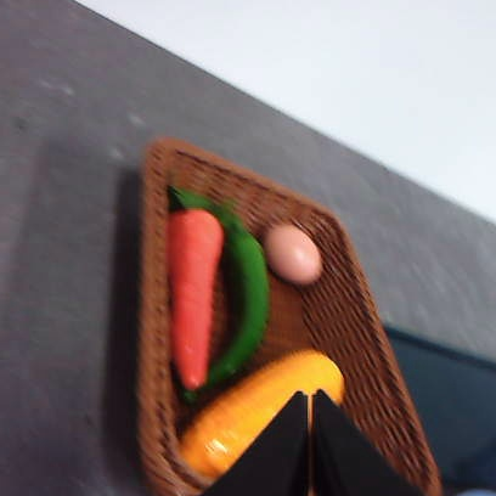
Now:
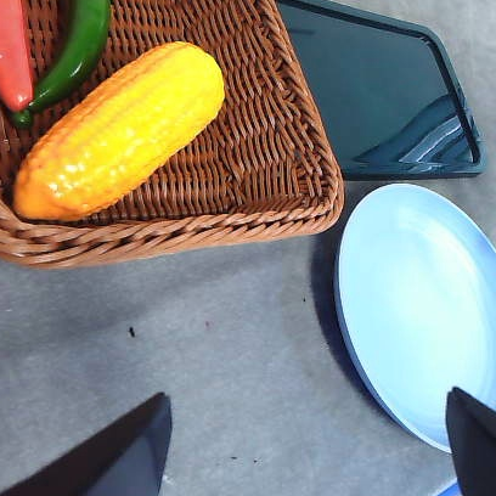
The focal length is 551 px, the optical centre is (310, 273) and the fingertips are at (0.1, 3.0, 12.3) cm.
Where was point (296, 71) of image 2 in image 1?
[400, 383]
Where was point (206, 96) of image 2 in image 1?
[330, 393]
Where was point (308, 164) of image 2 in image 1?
[406, 457]
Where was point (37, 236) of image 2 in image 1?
[198, 481]
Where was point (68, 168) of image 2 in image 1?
[223, 433]
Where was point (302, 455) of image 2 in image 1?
out of view
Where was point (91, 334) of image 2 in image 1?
out of view
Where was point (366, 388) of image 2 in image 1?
out of view
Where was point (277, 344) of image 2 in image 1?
out of view
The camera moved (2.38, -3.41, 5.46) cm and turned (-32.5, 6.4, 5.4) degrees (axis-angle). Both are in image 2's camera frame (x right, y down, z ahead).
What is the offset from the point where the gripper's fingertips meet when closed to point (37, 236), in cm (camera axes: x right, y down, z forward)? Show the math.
In image 1: (198, 481)
Lens distortion: small
Corrected for the turn = (198, 481) rotated by (32.5, -6.4, -5.4) degrees = (143, 171)
Shift in x = 143 - 37 = 106 px
Pixels from centre = 143 - 310 = -167 px
Depth = (focal length · move right - pixels from centre · move ahead) / shift = (551 · 2.38 - (-167) · 5.46) / 106 = (1311.38 - (-911.82)) / 106 = 2223.2 / 106 = 21.0 cm
Right of the camera = (x - centre x) · depth / focal length = (37 - 310) · 21.0 / 551 = -10.4 cm
Down from the camera = (y - centre y) · depth / focal length = (236 - 273) · 21.0 / 551 = -1.4 cm
Offset = (right, down, depth) - fingertips = (-10.4, -1.4, 21.0) - (0.1, 3.0, 12.3) = (-10.5, -4.4, 8.7) cm
If I closed now, would that point be between the fingertips? no
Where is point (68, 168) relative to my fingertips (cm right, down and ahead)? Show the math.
In image 1: (223, 433)
Lens distortion: small
Corrected for the turn = (223, 433) rotated by (32.5, -6.4, -5.4) degrees = (158, 123)
Shift in x = 158 - 68 = 90 px
Pixels from centre = 158 - 310 = -152 px
Depth = (focal length · move right - pixels from centre · move ahead) / shift = (551 · 2.38 - (-152) · 5.46) / 90 = (1311.38 - (-829.92)) / 90 = 2141.3 / 90 = 23.8 cm
Right of the camera = (x - centre x) · depth / focal length = (68 - 310) · 23.8 / 551 = -10.5 cm
Down from the camera = (y - centre y) · depth / focal length = (168 - 273) · 23.8 / 551 = -4.5 cm
Offset = (right, down, depth) - fingertips = (-10.5, -4.5, 23.8) - (0.1, 3.0, 12.3) = (-10.6, -7.5, 11.5) cm
If I closed now, would that point be between the fingertips? no
